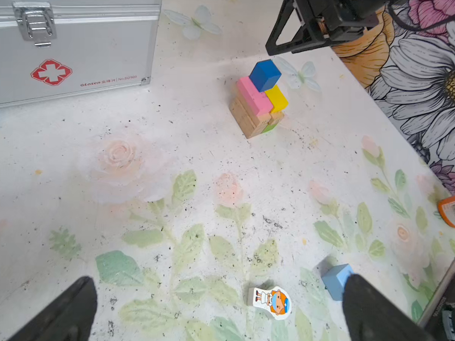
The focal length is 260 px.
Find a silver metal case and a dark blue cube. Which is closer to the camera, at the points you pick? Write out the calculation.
Silver metal case: at (5, 27), depth ~ 23.6 cm
Dark blue cube: at (265, 74), depth ~ 36.6 cm
Depths: 23.6 < 36.6
Closer to the camera: silver metal case
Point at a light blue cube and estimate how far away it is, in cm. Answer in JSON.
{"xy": [335, 280], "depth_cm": 32.6}
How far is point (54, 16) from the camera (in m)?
0.25
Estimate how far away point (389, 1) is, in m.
0.24
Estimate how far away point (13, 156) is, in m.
0.29
